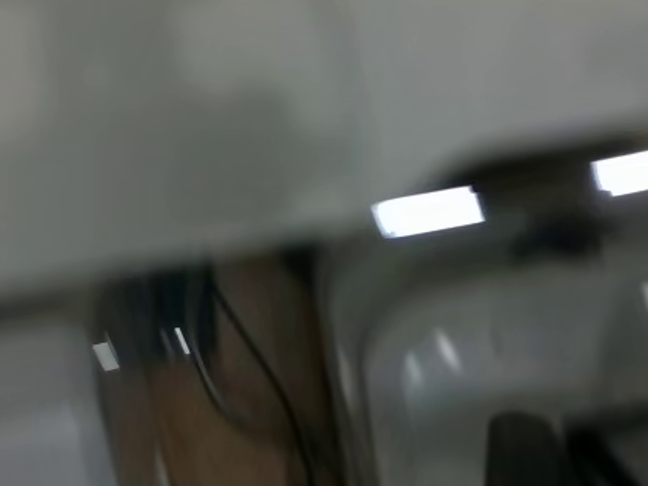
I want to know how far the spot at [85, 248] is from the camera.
The camera is 38.8 centimeters from the spot at [85, 248].
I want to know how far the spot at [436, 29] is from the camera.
The camera is 38.8 centimeters from the spot at [436, 29].
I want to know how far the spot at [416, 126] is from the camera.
The camera is 39.8 centimeters from the spot at [416, 126].
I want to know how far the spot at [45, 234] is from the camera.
The camera is 38.2 centimeters from the spot at [45, 234].
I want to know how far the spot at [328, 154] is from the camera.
The camera is 39.5 centimeters from the spot at [328, 154].
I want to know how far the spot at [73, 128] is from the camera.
The camera is 37.2 centimeters from the spot at [73, 128].
